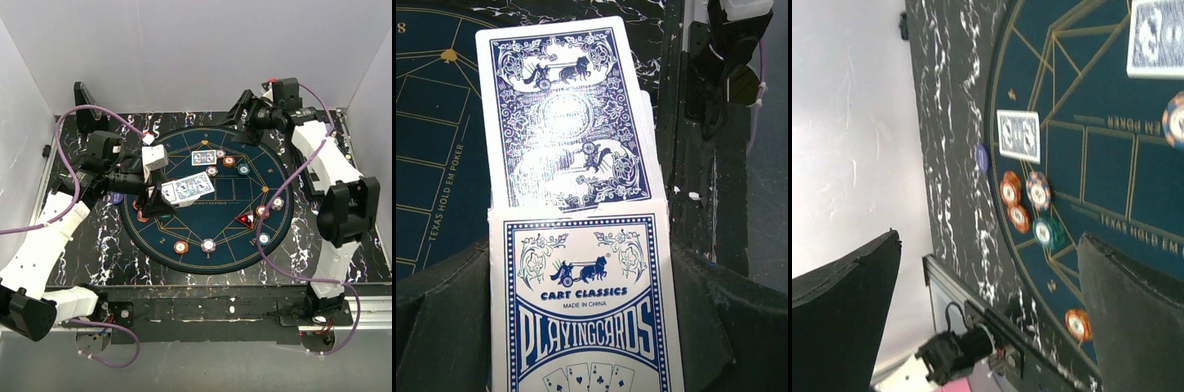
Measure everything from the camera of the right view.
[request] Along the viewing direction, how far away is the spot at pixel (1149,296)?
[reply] About 8.1 centimeters.
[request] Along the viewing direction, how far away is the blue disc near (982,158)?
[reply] About 56.2 centimeters.
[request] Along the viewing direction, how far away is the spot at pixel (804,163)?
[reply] About 70.7 centimeters.
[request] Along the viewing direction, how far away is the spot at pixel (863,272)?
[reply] About 10.7 centimeters.
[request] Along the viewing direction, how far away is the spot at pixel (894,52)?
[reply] About 74.3 centimeters.
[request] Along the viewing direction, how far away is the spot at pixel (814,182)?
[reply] About 72.9 centimeters.
